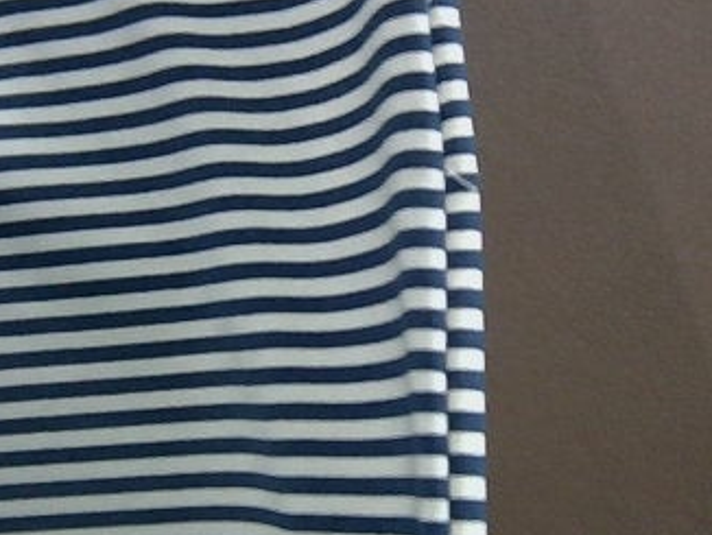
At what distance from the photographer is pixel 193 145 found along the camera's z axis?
7.52 inches

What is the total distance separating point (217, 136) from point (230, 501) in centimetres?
6.7

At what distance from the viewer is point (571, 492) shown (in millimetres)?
184

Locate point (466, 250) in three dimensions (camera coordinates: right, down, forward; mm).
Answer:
(19, -3, 178)

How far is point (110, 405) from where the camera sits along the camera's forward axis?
7.27 inches

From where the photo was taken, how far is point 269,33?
0.192m

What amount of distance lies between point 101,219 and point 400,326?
2.39 inches

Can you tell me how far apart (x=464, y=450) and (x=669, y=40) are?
0.086 meters

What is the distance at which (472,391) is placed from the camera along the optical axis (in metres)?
0.171

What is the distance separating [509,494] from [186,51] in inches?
4.07

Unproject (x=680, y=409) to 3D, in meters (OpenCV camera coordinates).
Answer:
(0.059, 0.026, 0.184)

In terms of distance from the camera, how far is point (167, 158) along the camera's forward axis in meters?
0.191

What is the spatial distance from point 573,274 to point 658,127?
1.24 inches

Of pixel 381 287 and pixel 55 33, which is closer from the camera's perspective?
pixel 381 287

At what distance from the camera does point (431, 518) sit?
0.163 meters

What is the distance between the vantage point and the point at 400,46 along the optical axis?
0.595 feet

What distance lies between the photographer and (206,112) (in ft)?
0.629

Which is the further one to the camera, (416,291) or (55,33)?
(55,33)

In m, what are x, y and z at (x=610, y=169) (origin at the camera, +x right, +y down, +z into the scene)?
(0.047, -0.018, 0.188)

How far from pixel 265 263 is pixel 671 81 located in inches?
3.24
